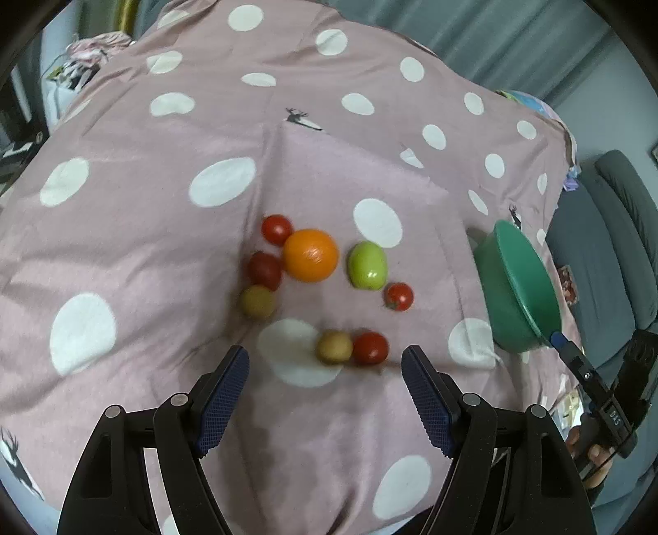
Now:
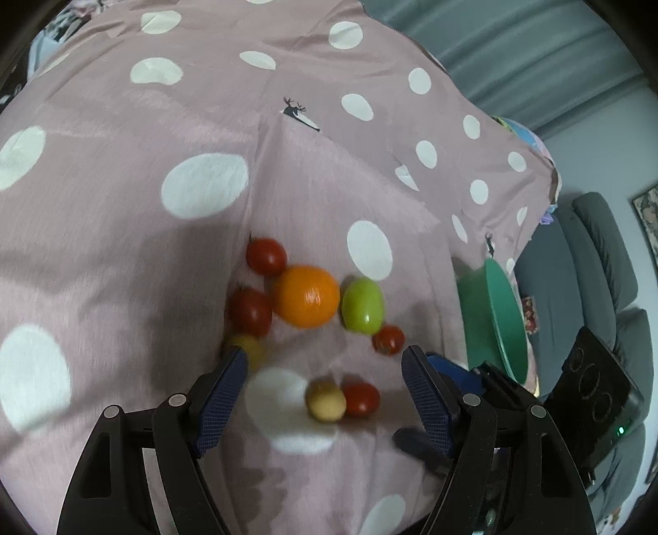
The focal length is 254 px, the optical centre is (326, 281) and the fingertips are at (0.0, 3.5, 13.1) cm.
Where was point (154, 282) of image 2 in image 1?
[186, 254]
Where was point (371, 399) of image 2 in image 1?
[380, 347]
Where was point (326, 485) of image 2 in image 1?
[335, 424]
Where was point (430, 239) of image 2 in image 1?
[440, 210]
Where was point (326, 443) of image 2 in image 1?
[336, 382]
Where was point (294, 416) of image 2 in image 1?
[304, 358]
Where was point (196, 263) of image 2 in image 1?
[217, 236]
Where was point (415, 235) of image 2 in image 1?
[424, 207]
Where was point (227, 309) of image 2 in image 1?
[244, 269]
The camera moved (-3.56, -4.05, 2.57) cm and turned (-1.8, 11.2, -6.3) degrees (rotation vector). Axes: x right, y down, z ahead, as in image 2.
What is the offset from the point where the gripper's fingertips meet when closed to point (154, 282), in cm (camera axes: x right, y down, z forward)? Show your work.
In image 1: (186, 254)
Lens distortion: too large to triangulate
Depth: about 11.8 cm
Right of the camera: about -9.6 cm
Down from the camera: about 0.1 cm
Offset = (right, down, depth) - fingertips = (-9.6, 0.1, 11.8) - (0.0, 3.5, 13.1) = (-9.6, -3.4, -1.3) cm
Between the fingers? no
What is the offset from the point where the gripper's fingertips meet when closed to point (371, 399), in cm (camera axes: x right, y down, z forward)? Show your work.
In image 1: (380, 347)
Lens distortion: too large to triangulate
Depth: about 17.4 cm
Right of the camera: about 3.4 cm
Down from the camera: about 8.9 cm
Offset = (right, down, depth) - fingertips = (3.4, 8.9, 17.4) - (0.0, 3.5, 13.1) = (3.4, 5.4, 4.3) cm
Between the fingers? no
